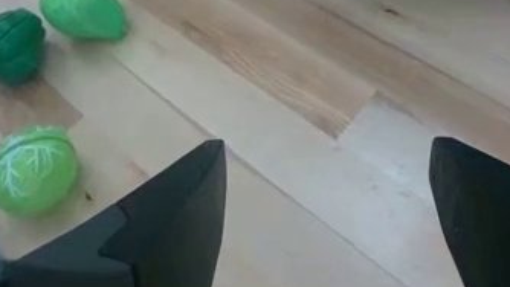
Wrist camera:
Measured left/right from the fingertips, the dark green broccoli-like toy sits 19.9 centimeters to the left.
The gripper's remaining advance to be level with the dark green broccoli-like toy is 22.3 centimeters.
